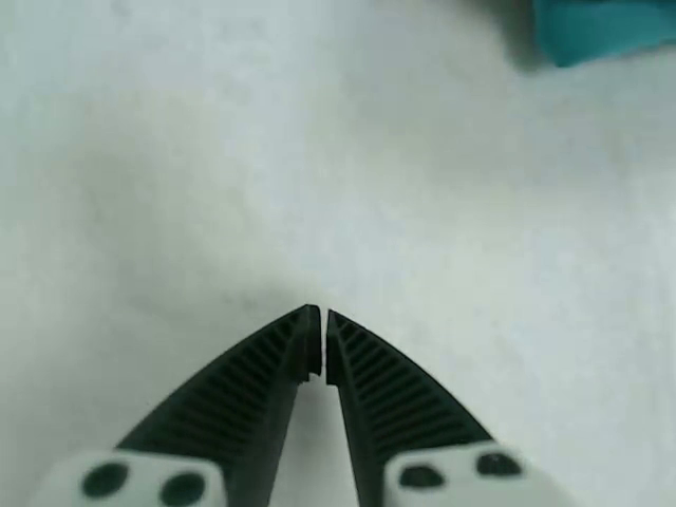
From the camera, how far is the surface at x=153, y=177?
Answer: 151 millimetres
Less than 300 millimetres between the lens and the surface at x=231, y=60? (Y/N)
Answer: Y
How far are the surface at x=112, y=357 and the surface at x=231, y=60 from each other?
Answer: 100 millimetres
